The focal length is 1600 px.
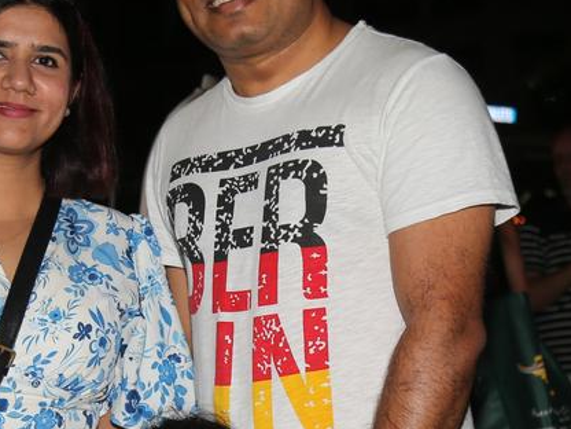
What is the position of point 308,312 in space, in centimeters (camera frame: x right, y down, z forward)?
(4, 19, 317)

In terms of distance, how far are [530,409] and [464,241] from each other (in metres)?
3.12

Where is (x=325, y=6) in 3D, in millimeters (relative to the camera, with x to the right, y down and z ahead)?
(90, -470, 3636)

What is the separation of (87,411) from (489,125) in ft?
3.40

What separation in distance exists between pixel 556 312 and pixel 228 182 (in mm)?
5462

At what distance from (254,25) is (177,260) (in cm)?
58

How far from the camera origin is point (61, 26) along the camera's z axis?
3.50 m

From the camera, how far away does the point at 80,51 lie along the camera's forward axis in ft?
11.8

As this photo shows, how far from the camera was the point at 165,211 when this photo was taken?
3.66m

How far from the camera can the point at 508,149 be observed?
12.5 meters

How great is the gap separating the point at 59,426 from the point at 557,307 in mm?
5610

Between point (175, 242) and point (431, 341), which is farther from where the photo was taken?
point (175, 242)

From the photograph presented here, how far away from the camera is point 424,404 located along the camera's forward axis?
9.52 ft

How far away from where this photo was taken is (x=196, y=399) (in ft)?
11.3

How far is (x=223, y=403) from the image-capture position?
335 cm

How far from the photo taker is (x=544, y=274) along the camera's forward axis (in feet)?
27.3

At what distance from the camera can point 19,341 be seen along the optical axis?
128 inches

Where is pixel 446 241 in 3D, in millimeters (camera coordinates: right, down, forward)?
(298, 50, 3006)

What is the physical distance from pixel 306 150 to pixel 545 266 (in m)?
5.25
